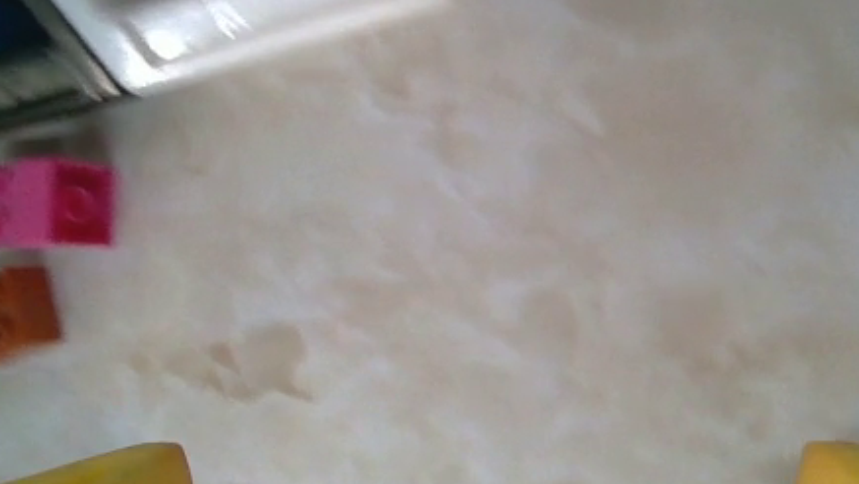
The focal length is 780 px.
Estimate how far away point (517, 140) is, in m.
0.258
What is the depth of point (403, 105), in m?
0.271
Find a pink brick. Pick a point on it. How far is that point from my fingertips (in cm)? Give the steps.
Where the fingertips would meet: pixel (495, 481), depth ≈ 9.3 cm
Pink brick: pixel (38, 201), depth ≈ 27.4 cm
Forward = object depth − fingertip depth = 27.4 − 9.3 = 18.1 cm
Right of the fingertips ≈ -16.2 cm
Down from the fingertips ≈ -3.1 cm
Straight-line distance = √(forward² + right² + down²) = √(18.1² + (-16.2)² + (-3.1)²) = 24.5 cm
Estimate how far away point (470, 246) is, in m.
0.259
